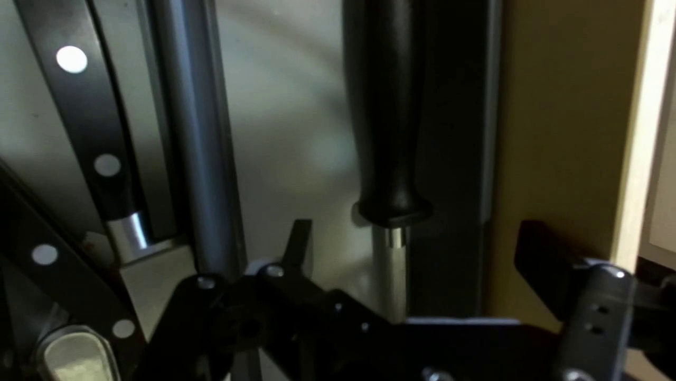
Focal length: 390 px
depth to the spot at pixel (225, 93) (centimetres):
15.8
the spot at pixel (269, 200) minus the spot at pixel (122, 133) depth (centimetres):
4.7
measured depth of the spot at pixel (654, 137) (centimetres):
11.6
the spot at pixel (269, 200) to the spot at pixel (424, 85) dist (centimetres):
8.6
